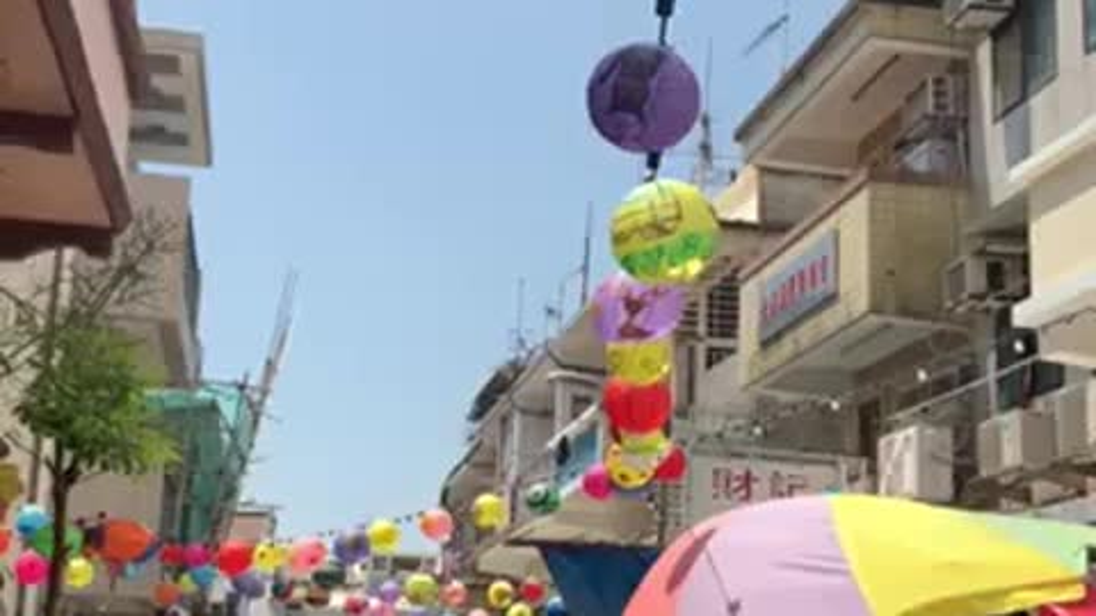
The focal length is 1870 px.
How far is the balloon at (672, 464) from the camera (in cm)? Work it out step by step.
Endpoints: (680, 447), (657, 480)
Actual span ~ 34.0 cm
Span in the image = sqrt((680 - 657)**2 + (480 - 447)**2) = 40 px
Distance = focal length * actual span / span in the image = 1870 * 34.0 / 40 = 1589.5 cm
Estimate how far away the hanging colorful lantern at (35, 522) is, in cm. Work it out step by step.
Endpoints: (16, 530), (46, 510)
Actual span ~ 31.2 cm
Span in the image = sqrt((46 - 16)**2 + (530 - 510)**2) = 36 px
Distance = focal length * actual span / span in the image = 1870 * 31.2 / 36 = 1620.7 cm
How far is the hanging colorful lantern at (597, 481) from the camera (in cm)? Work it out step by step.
Endpoints: (597, 462), (597, 499)
Actual span ~ 35.2 cm
Span in the image = 499 - 462 = 37 px
Distance = focal length * actual span / span in the image = 1870 * 35.2 / 37 = 1779.0 cm
